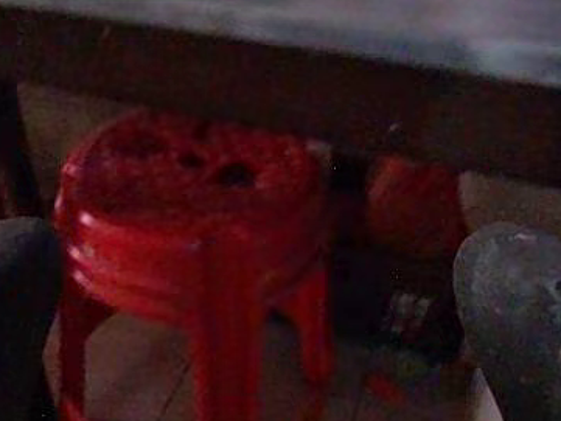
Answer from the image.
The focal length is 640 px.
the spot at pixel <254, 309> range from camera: 25.0 inches
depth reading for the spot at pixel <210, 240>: 23.3 inches
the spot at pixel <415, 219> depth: 35.1 inches
